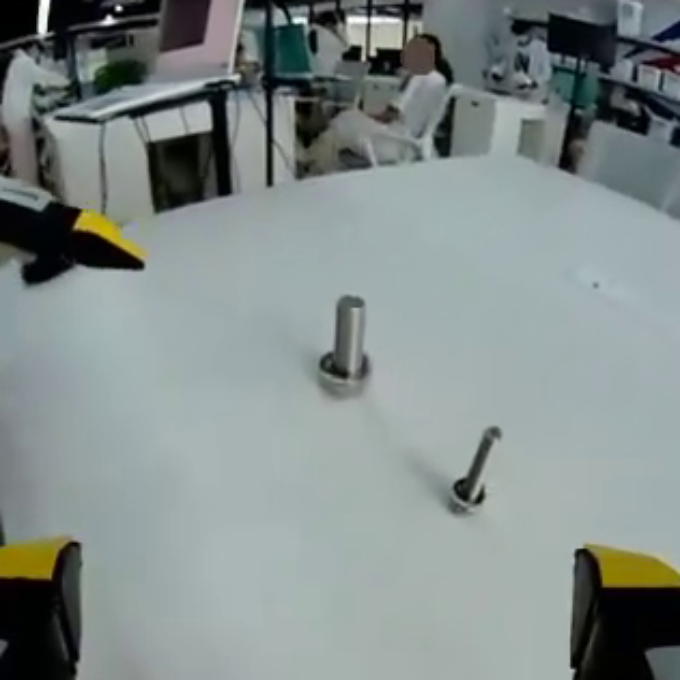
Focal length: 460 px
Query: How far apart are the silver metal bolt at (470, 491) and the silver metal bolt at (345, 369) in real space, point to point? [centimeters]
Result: 11.5 centimeters
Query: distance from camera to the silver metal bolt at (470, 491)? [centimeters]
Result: 22.4 centimeters
